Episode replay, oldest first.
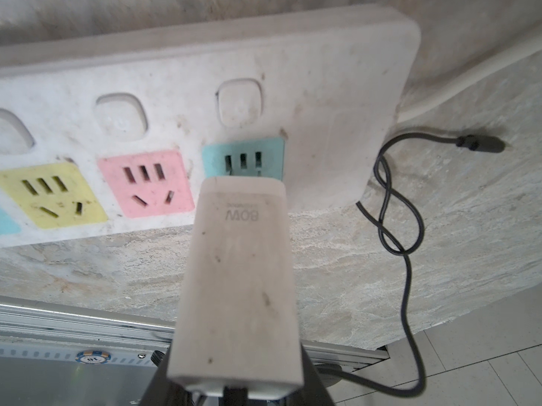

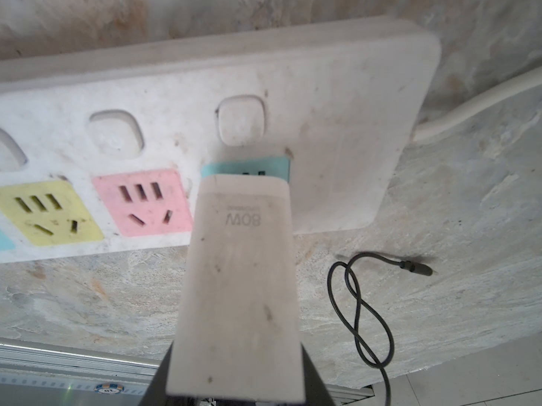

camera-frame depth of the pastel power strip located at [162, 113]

It's roughly 8.6cm from the lens.

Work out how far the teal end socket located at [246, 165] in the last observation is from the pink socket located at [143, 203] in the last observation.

Straight line: 5.0cm.

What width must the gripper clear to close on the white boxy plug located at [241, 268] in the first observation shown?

Maybe 3.4cm.

